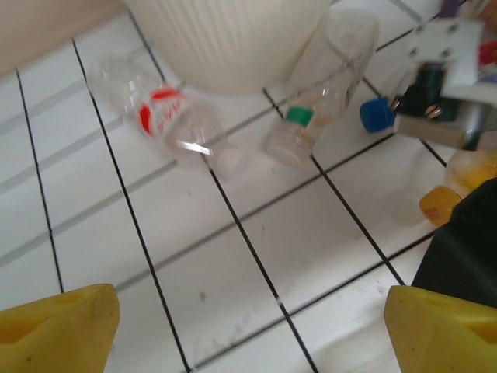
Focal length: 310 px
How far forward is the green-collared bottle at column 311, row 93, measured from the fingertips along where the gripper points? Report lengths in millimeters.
246 mm
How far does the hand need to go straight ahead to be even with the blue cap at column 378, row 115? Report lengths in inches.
8.4 in
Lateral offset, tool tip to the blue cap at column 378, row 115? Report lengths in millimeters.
118 mm to the right
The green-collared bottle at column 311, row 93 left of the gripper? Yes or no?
No
